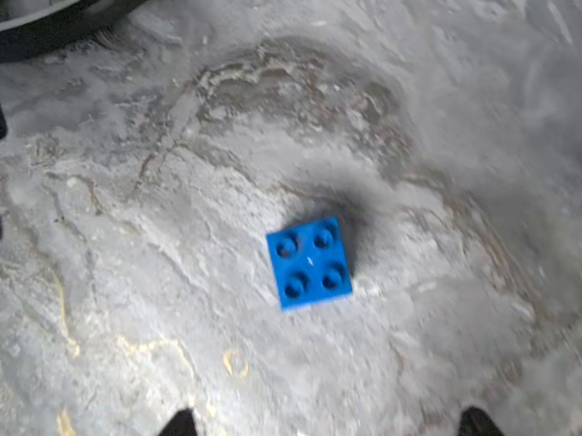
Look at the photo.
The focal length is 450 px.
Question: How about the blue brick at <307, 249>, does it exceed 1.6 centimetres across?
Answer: yes

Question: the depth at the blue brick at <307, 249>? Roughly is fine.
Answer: The blue brick at <307, 249> sits about 19 centimetres away.

